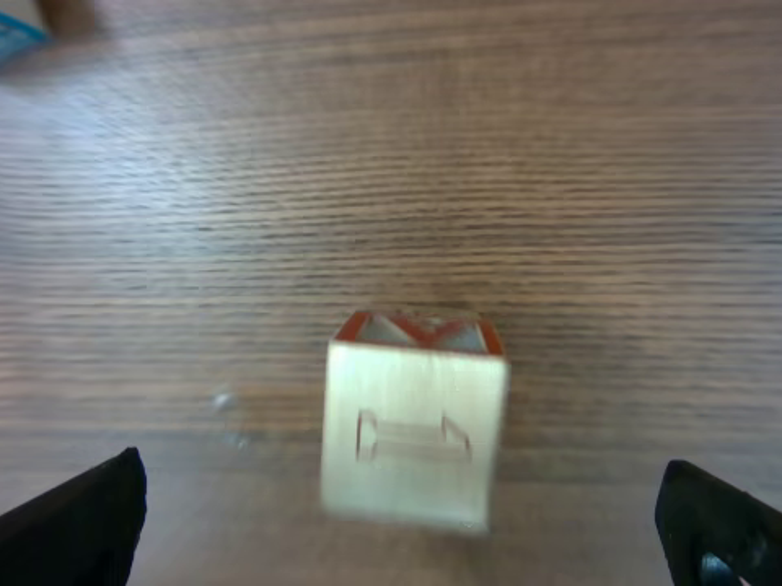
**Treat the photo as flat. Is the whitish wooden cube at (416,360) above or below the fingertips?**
above

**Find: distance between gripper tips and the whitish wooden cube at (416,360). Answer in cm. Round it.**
3

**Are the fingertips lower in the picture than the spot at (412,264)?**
yes

